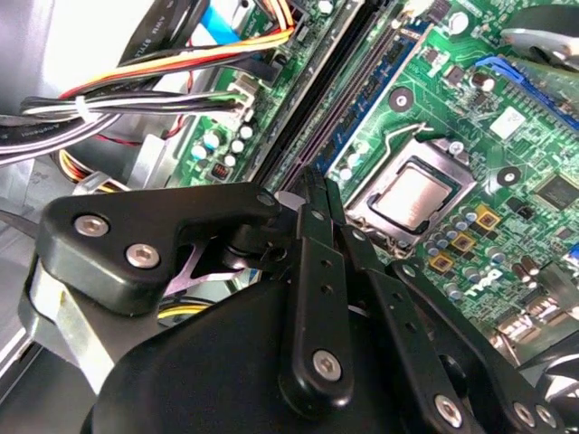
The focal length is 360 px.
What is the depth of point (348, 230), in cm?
13.6
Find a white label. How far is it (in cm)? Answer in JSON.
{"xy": [511, 119], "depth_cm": 17.5}
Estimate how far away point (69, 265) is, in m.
0.07
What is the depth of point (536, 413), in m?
0.08
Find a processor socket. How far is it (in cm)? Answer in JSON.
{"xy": [409, 194], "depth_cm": 19.3}
